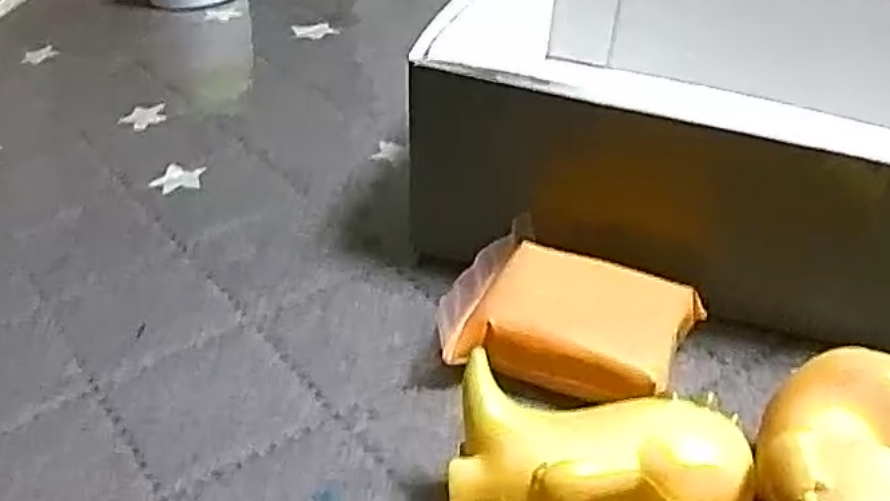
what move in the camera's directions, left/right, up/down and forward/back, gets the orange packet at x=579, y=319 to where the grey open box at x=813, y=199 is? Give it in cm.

right by 6.8, up by 3.5, back by 0.2

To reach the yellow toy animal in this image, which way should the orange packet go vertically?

down

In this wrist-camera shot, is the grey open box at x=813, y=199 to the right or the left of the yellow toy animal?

right

